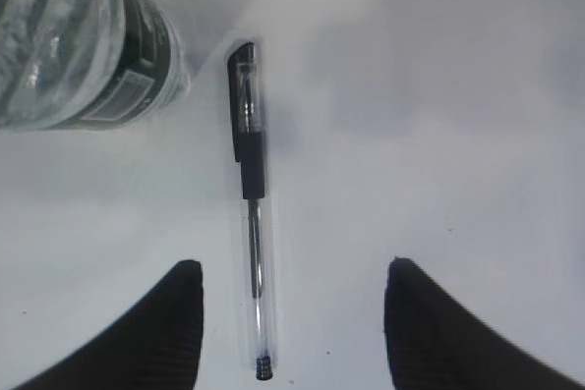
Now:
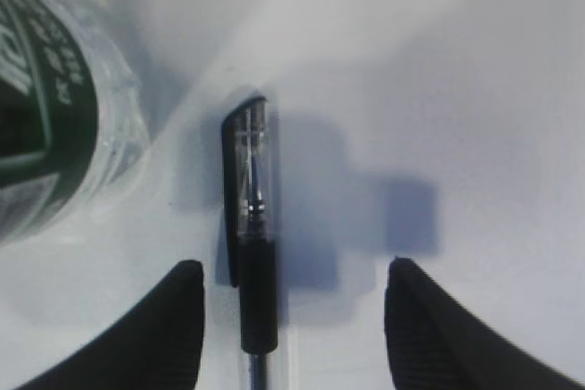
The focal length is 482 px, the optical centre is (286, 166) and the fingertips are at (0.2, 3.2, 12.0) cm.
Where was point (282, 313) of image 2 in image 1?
[267, 178]
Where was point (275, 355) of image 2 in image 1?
[264, 205]
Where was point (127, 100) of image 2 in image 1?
[179, 57]
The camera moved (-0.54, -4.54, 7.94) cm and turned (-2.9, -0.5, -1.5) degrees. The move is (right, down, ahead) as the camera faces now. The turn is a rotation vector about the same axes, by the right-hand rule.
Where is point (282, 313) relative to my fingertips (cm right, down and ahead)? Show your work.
In image 1: (267, 178)
Lens distortion: small
Corrected for the turn = (267, 178) rotated by (2.9, 0.5, 1.5) degrees = (271, 153)
Parallax in y = 153 − 313 = -160 px
Pixels from centre = 153 − 166 = -13 px
Depth = (focal length × move down − pixels from centre × move ahead) / parallax = (482 × (-4.54) − (-13) × 7.94) / (-160) = (-2188.28 − (-103.22)) / (-160) = -2085.06 / (-160) = 13.0 cm
Right of the camera = (x − centre x) × depth / focal length = (282 − 286) × 13.0 / 482 = -0.1 cm
Down from the camera = (y − centre y) × depth / focal length = (313 − 166) × 13.0 / 482 = 4.0 cm
From the fingertips = (right, down, depth) − fingertips = (-0.1, 4.0, 13.0) − (0.2, 3.2, 12.0) = (-0.3, 0.8, 1.0) cm
Between the fingers? maybe
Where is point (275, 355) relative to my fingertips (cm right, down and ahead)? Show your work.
In image 1: (264, 205)
Lens distortion: small
Corrected for the turn = (264, 205) rotated by (2.9, 0.5, 1.5) degrees = (268, 180)
Parallax in y = 180 − 355 = -175 px
Pixels from centre = 180 − 166 = 14 px
Depth = (focal length × move down − pixels from centre × move ahead) / parallax = (482 × (-4.54) − 14 × 7.94) / (-175) = (-2188.28 − 111.16) / (-175) = -2299.44 / (-175) = 13.1 cm
Right of the camera = (x − centre x) × depth / focal length = (275 − 286) × 13.1 / 482 = -0.3 cm
Down from the camera = (y − centre y) × depth / focal length = (355 − 166) × 13.1 / 482 = 5.1 cm
From the fingertips = (right, down, depth) − fingertips = (-0.3, 5.1, 13.1) − (0.2, 3.2, 12.0) = (-0.5, 1.9, 1.1) cm
Between the fingers? no
